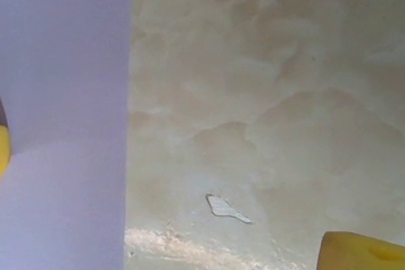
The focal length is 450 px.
Right or left: which way to slide the gripper toward the pale fleck @ (224,207)?
Right
How far ahead along the tool axis is the pale fleck @ (224,207) from the TCP?
5.3 cm
